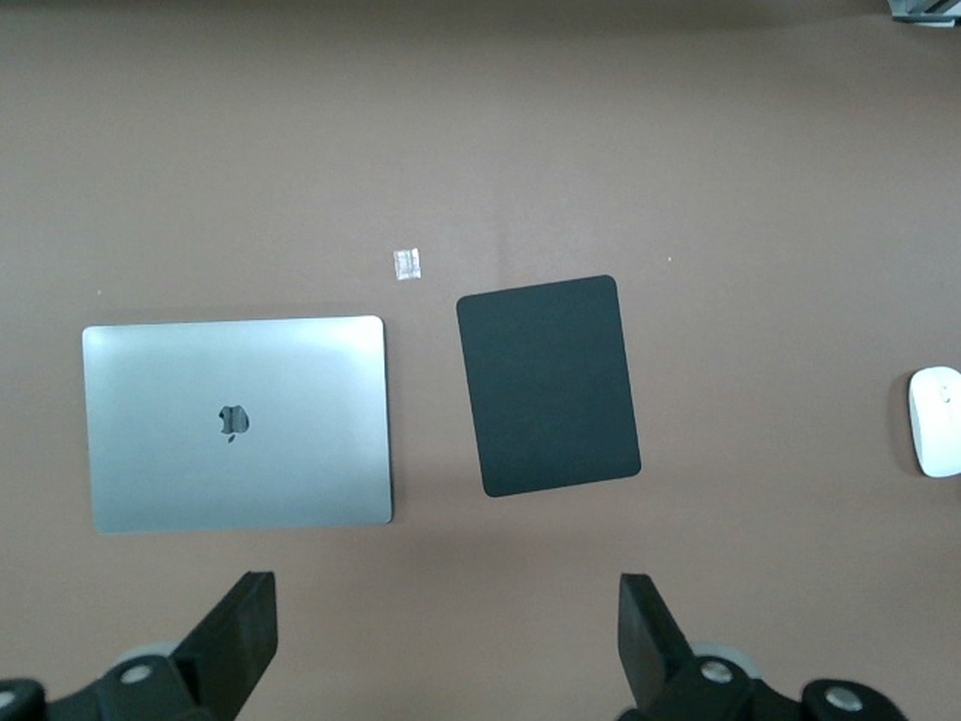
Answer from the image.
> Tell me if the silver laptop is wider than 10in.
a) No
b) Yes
a)
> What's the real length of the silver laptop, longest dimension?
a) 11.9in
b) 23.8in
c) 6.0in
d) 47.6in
a)
